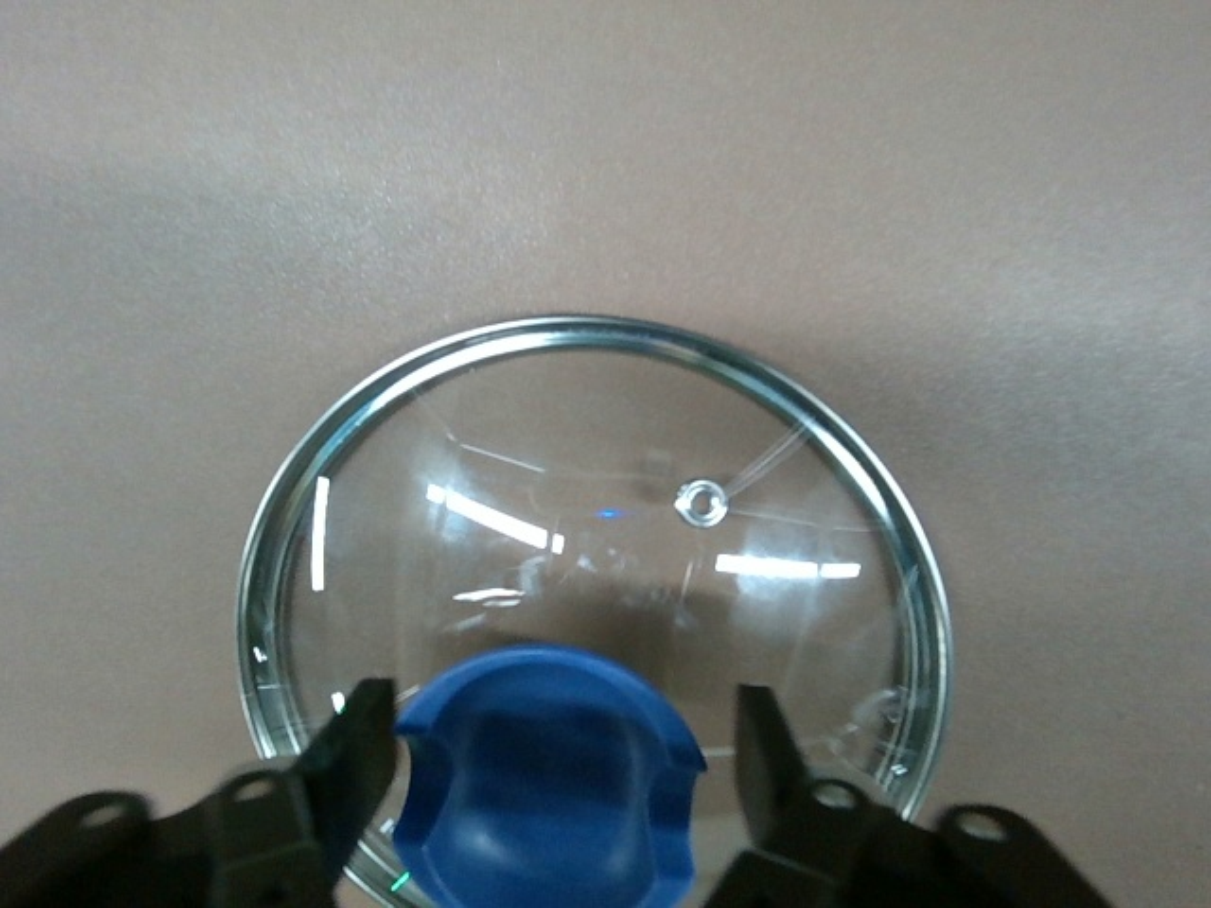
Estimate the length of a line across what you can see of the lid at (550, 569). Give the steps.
Physical size ≈ 17.3 cm
Edges: (277, 475), (945, 706)
Size in the image = √((945 − 277)² + (706 − 475)²) = 707 px
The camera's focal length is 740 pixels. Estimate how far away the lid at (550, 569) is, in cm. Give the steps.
Distance from the camera = focal length × physical size ÷ size in the image = 740 × 17.3 ÷ 707 = 18.1 cm
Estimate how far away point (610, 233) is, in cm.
16.4
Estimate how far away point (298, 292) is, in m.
0.172
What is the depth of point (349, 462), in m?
0.179
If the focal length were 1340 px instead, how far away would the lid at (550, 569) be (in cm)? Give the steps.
Distance from the camera = focal length × physical size ÷ size in the image = 1340 × 17.3 ÷ 707 = 32.8 cm
